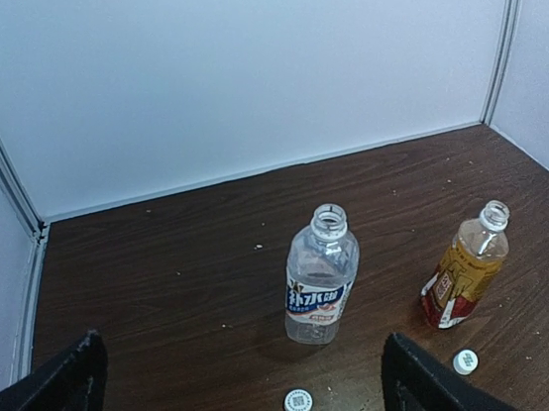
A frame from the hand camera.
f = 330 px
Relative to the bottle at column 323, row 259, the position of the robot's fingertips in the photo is lower.
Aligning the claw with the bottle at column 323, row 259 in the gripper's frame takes 6.8 centimeters to the right and 8.5 centimeters down.
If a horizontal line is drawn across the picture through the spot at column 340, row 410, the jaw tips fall above it.
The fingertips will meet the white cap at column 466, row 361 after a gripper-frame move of 27.0 centimeters to the right, 23.3 centimeters down and 12.3 centimeters forward.
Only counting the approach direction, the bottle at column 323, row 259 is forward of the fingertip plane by 15.9 centimeters.
